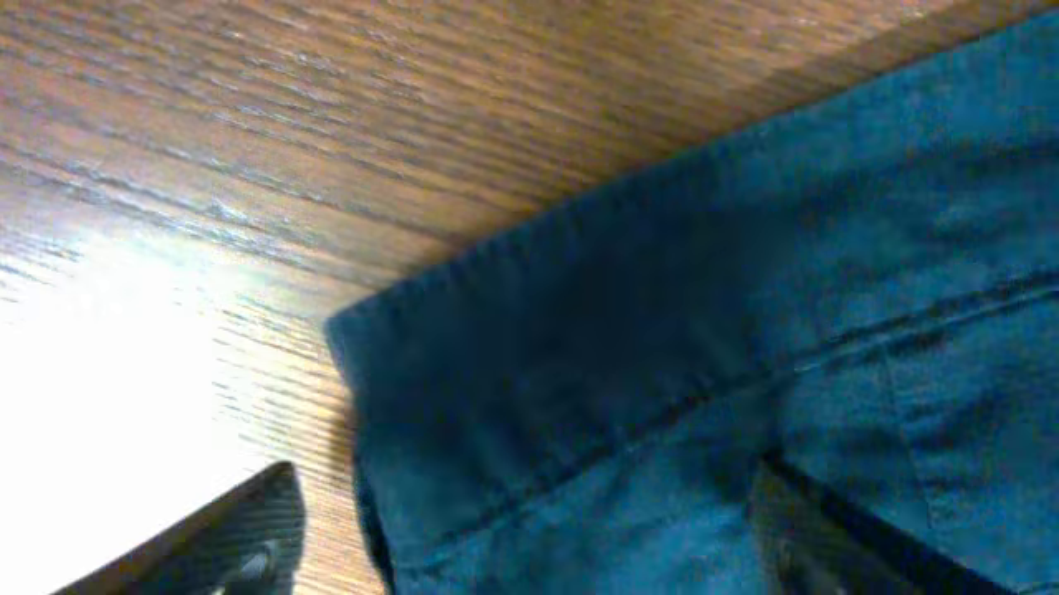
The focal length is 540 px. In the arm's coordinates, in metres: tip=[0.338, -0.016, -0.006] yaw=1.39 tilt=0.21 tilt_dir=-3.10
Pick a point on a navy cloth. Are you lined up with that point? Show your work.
Navy cloth: pixel (785, 296)
Where the gripper would land: (526, 488)
Error right in the image ≈ 0.040 m
Error up in the image ≈ 0.036 m
Image right, in the arm's axes = (cos(yaw), sin(yaw)) = (cos(1.39), sin(1.39)) = (0.180, 0.984)
Image up, in the arm's axes = (-sin(yaw), cos(yaw)) = (-0.984, 0.180)
Move = error right × image right + error up × image up = 0.040 × (0.180, 0.984) + 0.036 × (-0.984, 0.180) = (-0.028, 0.046) m
Target = tip + move = (0.338, -0.016) + (-0.028, 0.046) = (0.310, 0.030) m
Distance to move = √((-0.028)² + 0.046²) = 0.054 m
Lined up (within 0.02 m)? 0.054 ≥ 0.02, so no
